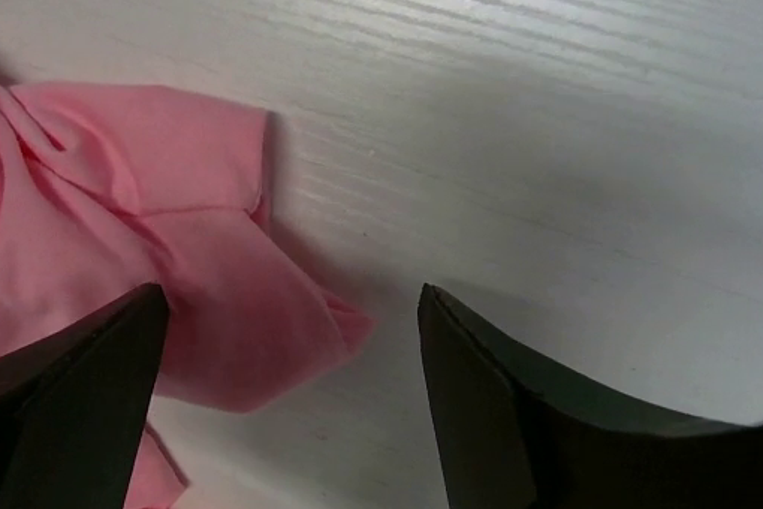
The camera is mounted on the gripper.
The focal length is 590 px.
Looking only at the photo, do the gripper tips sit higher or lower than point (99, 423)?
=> Higher
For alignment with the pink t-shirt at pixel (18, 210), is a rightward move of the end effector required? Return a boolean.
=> False
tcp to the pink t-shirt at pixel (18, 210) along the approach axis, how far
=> 1.5 cm
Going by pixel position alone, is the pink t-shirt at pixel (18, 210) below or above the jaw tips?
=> Above
